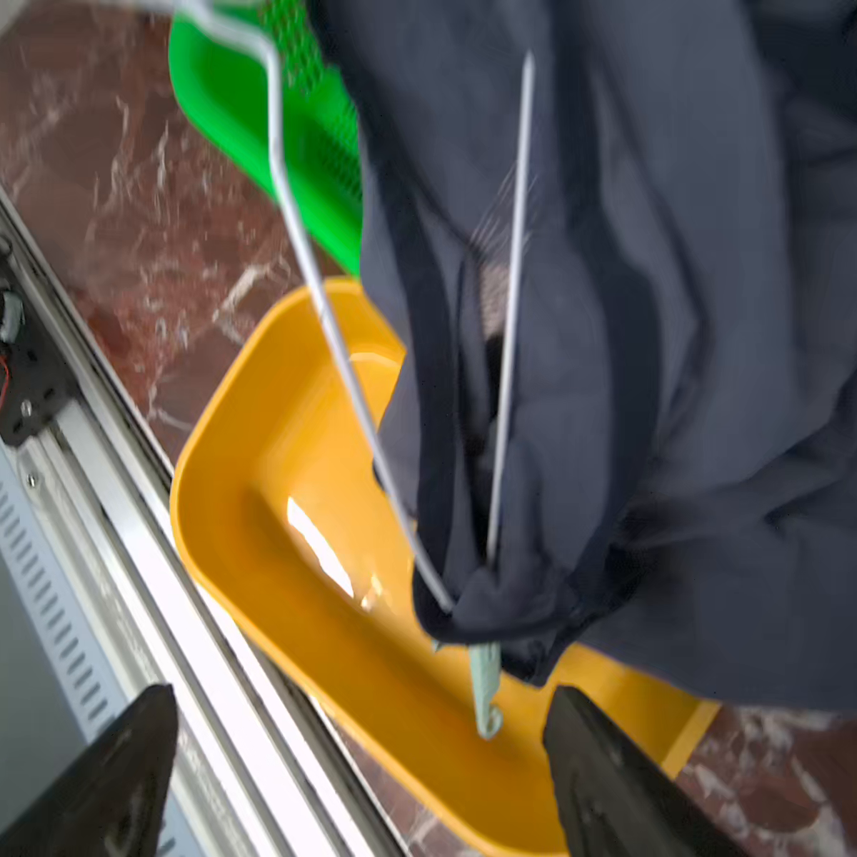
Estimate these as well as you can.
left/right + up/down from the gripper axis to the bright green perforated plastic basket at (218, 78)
8.0cm to the left, 13.2cm up
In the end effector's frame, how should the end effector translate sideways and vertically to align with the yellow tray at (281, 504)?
5.0cm to the left, 8.4cm down
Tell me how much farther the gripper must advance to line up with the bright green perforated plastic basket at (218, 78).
25.7cm
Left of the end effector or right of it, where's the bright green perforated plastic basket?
Left
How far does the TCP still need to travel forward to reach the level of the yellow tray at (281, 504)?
18.7cm
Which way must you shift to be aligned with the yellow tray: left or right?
Left
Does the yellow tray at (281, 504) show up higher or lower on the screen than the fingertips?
Higher
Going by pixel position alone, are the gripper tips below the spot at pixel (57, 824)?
No
